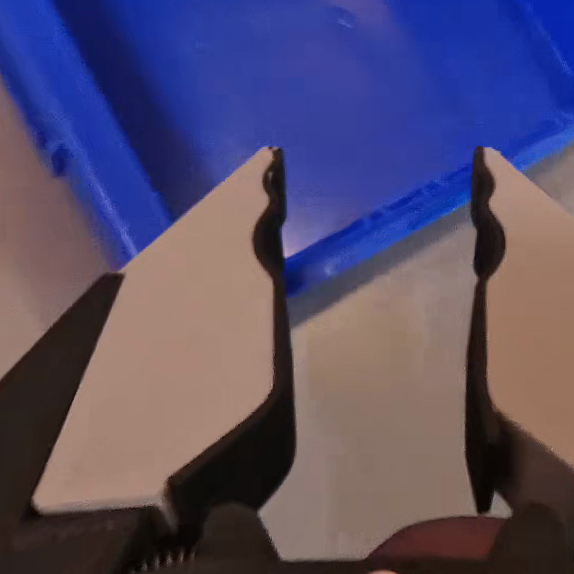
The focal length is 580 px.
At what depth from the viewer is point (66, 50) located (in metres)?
0.159

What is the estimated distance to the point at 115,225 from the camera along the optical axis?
15.0 cm

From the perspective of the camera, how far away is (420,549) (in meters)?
0.219

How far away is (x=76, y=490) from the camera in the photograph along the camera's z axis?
7.1cm

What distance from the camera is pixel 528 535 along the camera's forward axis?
0.059 meters

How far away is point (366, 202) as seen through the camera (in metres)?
0.245
